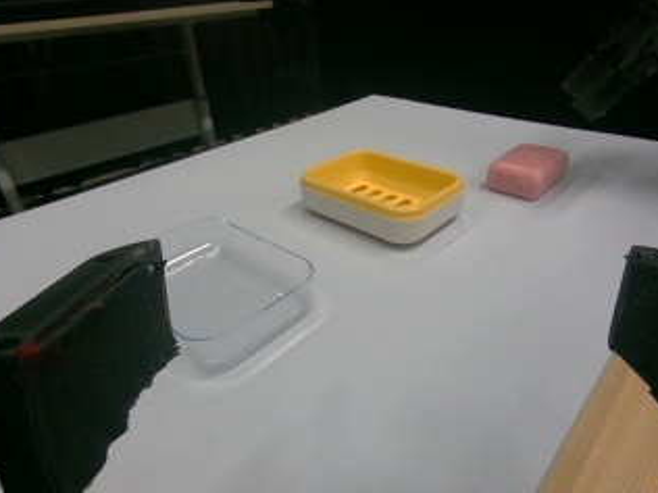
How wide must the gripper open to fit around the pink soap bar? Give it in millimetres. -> 69
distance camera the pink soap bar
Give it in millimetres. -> 416
